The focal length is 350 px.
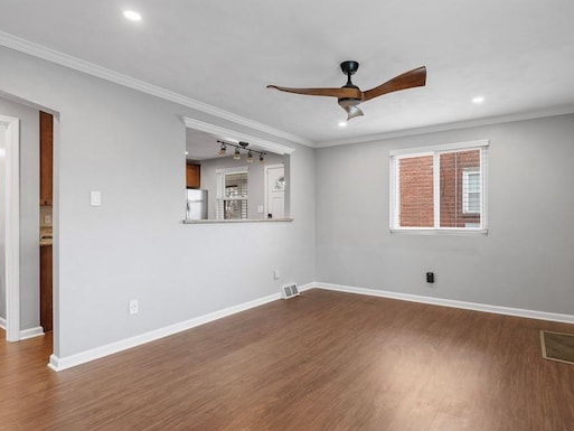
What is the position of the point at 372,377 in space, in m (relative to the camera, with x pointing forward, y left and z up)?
(2.65, -0.67, -1.27)

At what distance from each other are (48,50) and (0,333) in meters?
3.06

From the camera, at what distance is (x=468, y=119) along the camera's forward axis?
4362 mm

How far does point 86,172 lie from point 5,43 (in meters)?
1.03

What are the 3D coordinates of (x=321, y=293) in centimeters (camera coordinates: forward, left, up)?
(552, -57, -126)

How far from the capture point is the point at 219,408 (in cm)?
231

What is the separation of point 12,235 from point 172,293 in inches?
65.1

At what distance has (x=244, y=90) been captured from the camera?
11.7ft

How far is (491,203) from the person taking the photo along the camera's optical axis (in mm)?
4341

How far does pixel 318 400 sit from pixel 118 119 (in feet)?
9.74

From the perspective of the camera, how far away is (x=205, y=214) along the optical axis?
801cm

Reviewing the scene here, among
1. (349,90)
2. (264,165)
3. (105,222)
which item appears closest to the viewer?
(349,90)

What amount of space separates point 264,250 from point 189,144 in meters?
2.60

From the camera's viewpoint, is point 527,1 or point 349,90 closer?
point 527,1

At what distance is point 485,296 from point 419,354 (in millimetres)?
1944

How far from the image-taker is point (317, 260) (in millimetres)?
6052

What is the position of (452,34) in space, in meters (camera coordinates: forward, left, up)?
(2.36, -1.17, 1.28)

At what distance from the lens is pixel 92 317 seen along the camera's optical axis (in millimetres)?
3171

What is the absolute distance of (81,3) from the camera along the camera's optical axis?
2.21m

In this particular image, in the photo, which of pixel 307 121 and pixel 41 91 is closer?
pixel 41 91

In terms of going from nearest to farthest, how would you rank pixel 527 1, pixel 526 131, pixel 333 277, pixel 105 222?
pixel 527 1
pixel 105 222
pixel 526 131
pixel 333 277

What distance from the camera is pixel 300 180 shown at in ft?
18.8

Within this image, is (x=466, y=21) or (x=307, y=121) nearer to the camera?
(x=466, y=21)
